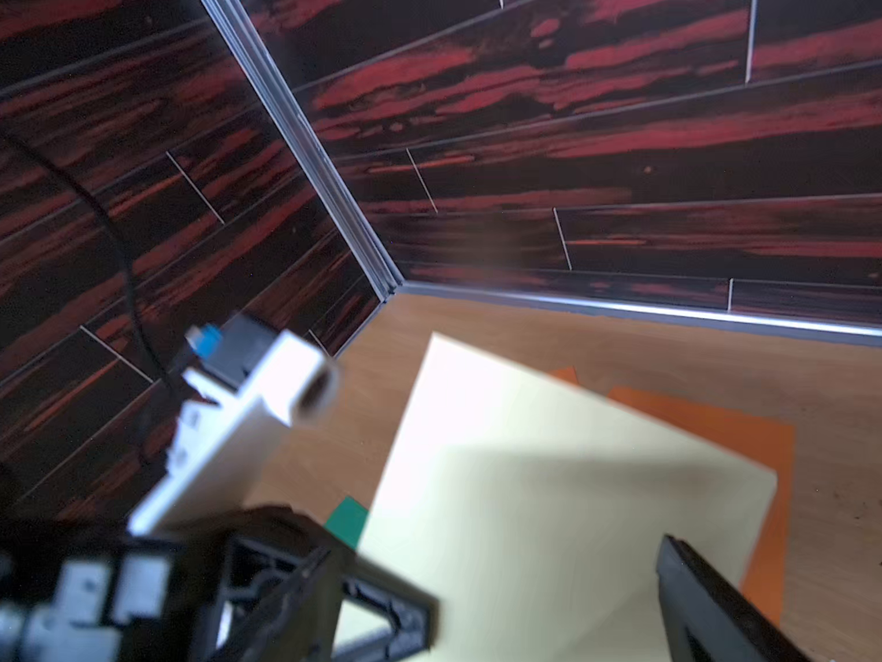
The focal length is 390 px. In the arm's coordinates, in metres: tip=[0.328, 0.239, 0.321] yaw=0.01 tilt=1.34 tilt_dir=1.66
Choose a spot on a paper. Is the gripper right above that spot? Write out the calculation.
Paper: at (539, 485)
Going straight down, the gripper lands at: (549, 642)
Gap right in the image ≈ 0.006 m (as if seen from straight overhead; perspective puts the point's pixel left of the landing spot)
Gap up in the image ≈ 0.040 m
Image right, in the arm's axes = (cos(yaw), sin(yaw)) = (cos(0.01), sin(0.01)) = (1.000, 0.010)
Image up, in the arm's axes = (-sin(yaw), cos(yaw)) = (-0.010, 1.000)
Move = gap right · image right + gap up · image up = 0.006 · (1.000, 0.010) + 0.040 · (-0.010, 1.000) = (0.006, 0.040) m
Target = tip + move = (0.328, 0.239) + (0.006, 0.040) = (0.334, 0.279) m
Distance to move = √(0.006² + 0.040²) = 0.040 m
Lined up (within 0.02 m)? 0.040 ≥ 0.02, so no
